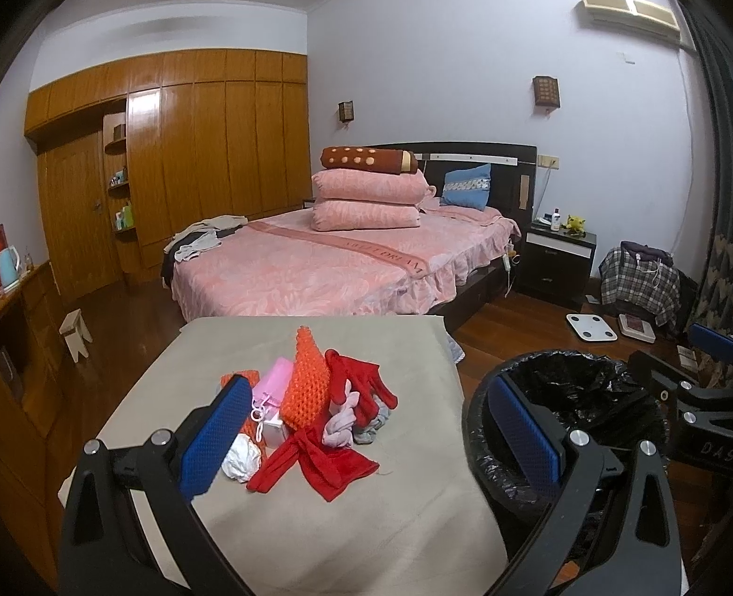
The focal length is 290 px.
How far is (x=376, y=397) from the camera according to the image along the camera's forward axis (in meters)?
0.360

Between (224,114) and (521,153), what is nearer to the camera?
(521,153)

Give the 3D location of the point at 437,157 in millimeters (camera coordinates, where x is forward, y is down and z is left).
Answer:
(2214, -1204, -606)

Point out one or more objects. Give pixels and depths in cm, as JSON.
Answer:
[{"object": "beige-covered table", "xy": [351, 526], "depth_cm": 22.4}, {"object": "pink packet", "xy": [273, 387], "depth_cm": 32.0}, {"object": "flat red cloth", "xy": [322, 465], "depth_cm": 27.3}, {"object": "pink bed", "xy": [322, 272], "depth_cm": 99.8}, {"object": "red glove", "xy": [362, 378], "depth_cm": 35.4}, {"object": "crumpled white wad", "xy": [243, 458], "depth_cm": 25.1}]

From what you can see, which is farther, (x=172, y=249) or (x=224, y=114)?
(x=224, y=114)

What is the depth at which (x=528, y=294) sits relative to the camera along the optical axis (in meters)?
1.751

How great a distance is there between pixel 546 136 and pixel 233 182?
123.14 inches

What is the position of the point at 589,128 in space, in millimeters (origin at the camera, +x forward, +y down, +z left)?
(1285, -1182, -1541)

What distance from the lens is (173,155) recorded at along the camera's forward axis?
2248mm

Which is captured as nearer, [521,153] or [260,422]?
[260,422]

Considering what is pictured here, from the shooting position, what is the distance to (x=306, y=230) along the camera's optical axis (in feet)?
5.336

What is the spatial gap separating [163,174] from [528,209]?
11.095ft

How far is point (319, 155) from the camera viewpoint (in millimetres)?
3366

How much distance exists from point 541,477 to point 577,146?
7.424 ft

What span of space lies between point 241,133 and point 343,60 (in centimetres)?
147.8

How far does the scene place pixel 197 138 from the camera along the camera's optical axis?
7.774 feet

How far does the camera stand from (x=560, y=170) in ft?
5.185

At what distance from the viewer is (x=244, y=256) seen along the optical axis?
1.228 m
